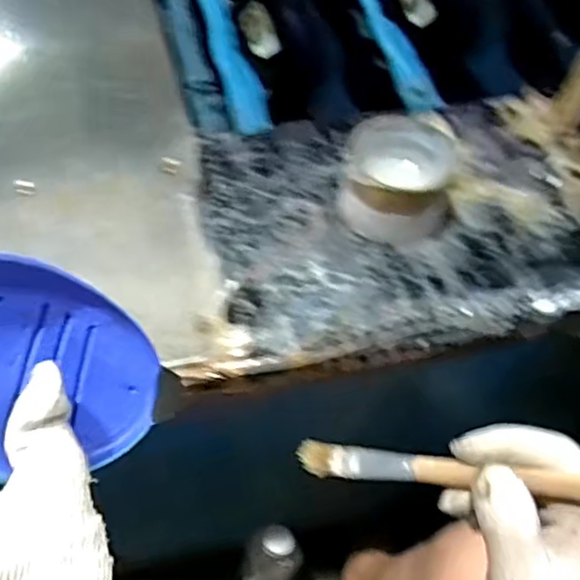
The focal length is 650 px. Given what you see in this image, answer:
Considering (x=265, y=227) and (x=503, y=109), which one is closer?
(x=265, y=227)

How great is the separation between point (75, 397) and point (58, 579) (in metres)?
0.079

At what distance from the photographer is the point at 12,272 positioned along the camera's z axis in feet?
0.808

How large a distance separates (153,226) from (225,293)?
8.8 cm

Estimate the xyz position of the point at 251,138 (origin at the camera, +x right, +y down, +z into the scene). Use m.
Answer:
(-0.038, -0.124, 0.590)

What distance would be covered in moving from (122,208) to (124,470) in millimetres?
548

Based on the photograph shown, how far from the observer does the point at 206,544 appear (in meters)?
0.951

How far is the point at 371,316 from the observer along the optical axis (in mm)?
489

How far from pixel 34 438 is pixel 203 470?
77.2 centimetres

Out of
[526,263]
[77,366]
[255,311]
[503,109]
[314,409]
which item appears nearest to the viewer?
[77,366]

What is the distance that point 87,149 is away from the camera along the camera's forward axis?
22.32 inches

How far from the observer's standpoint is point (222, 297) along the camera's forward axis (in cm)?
49.3

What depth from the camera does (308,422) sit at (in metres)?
0.880

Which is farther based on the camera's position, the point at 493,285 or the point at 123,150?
the point at 123,150

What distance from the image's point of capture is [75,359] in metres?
0.274

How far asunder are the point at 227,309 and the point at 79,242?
129 millimetres

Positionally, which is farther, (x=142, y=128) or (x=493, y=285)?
(x=142, y=128)

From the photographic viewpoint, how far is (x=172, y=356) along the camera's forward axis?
468mm

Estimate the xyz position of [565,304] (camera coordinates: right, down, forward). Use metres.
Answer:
(0.198, 0.016, 0.511)

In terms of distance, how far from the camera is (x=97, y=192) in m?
0.546

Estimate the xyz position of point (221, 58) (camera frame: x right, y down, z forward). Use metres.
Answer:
(-0.077, -0.231, 0.719)

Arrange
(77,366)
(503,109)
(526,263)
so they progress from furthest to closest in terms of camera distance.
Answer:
(503,109) > (526,263) > (77,366)

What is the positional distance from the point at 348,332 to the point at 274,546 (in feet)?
1.407
